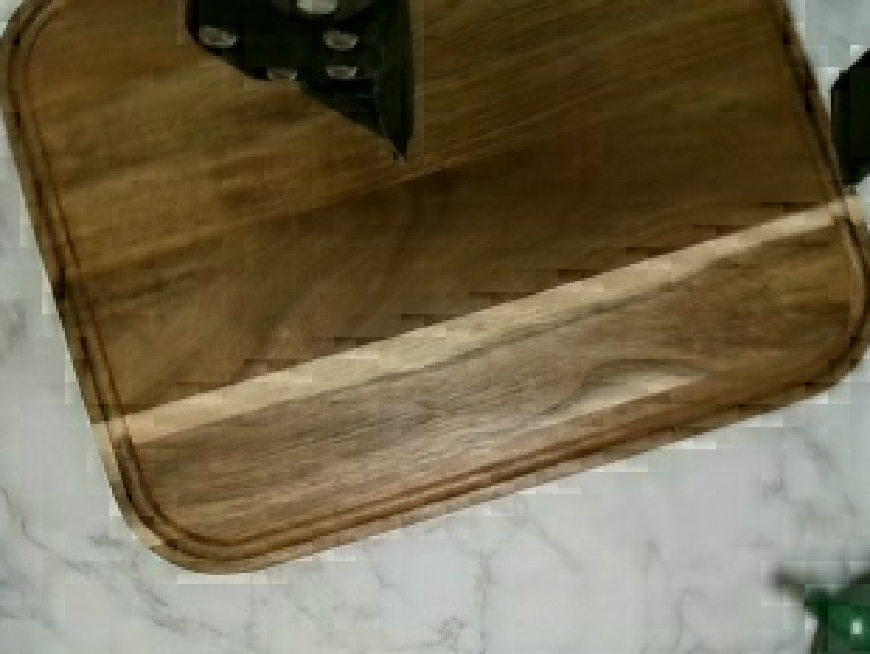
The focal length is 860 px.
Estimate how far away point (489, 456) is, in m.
0.420
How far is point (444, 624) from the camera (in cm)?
42.8
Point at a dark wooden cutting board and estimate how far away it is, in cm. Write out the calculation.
Position in the image: (380, 338)
Edge pixels: (61, 309), (809, 89)
Size in pixels = √((809 - 61)² + (309 - 89)²) = 780 px
Real size ≈ 38.7 cm
Depth = focal length × real size / size in pixels = 860 × 38.7 / 780 = 42.7 cm
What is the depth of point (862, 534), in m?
0.440
